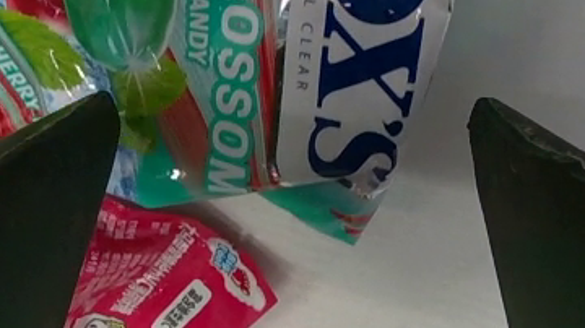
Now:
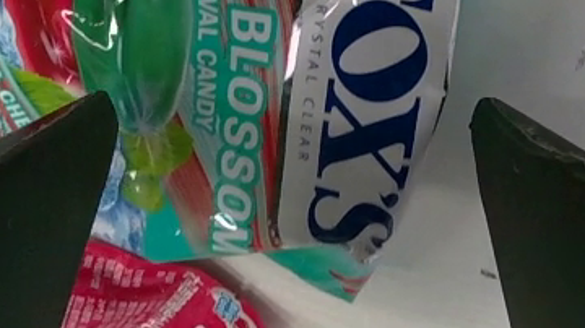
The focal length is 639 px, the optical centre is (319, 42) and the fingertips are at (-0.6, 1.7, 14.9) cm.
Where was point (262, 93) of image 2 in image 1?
[258, 21]
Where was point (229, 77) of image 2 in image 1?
[223, 6]
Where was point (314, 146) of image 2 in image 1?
[313, 75]
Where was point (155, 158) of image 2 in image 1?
[146, 97]
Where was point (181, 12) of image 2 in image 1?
out of view
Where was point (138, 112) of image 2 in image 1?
[128, 49]
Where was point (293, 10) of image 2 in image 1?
out of view
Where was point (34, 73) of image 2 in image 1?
[18, 12]
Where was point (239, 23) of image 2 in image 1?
out of view
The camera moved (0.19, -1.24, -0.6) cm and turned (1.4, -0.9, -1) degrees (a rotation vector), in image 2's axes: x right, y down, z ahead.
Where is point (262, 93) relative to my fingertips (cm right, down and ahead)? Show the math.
In image 1: (258, 21)
Lens distortion: small
Without the rotation = (258, 21) rotated by (-1.4, 0.9, 1) degrees = (268, 36)
Disparity in y = 36 - 93 = -57 px
Pixels from centre = 36 - 42 = -6 px
Depth = (focal length * move down - pixels from centre * move ahead) / disparity = (639 * (-1.24) - (-6) * (-0.6)) / (-57) = (-792.36 - 3.6) / (-57) = -795.96 / (-57) = 14.0 cm
Right of the camera = (x - centre x) * depth / focal length = (262 - 319) * 14.0 / 639 = -1.2 cm
Down from the camera = (y - centre y) * depth / focal length = (93 - 42) * 14.0 / 639 = 1.1 cm
From the fingertips = (right, down, depth) - fingertips = (-1.2, 1.1, 14.0) - (-0.6, 1.7, 14.9) = (-0.6, -0.6, -0.9) cm
If I closed now, would that point be between the fingertips? maybe
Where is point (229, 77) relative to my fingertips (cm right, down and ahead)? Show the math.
In image 1: (223, 6)
Lens distortion: small
Without the rotation = (223, 6) rotated by (-1.4, 0.9, 1) degrees = (234, 20)
Disparity in y = 20 - 77 = -57 px
Pixels from centre = 20 - 42 = -22 px
Depth = (focal length * move down - pixels from centre * move ahead) / disparity = (639 * (-1.24) - (-22) * (-0.6)) / (-57) = (-792.36 - 13.2) / (-57) = -805.56 / (-57) = 14.1 cm
Right of the camera = (x - centre x) * depth / focal length = (229 - 319) * 14.1 / 639 = -2.0 cm
Down from the camera = (y - centre y) * depth / focal length = (77 - 42) * 14.1 / 639 = 0.8 cm
From the fingertips = (right, down, depth) - fingertips = (-2.0, 0.8, 14.1) - (-0.6, 1.7, 14.9) = (-1.4, -0.9, -0.8) cm
If I closed now, would that point be between the fingertips? maybe
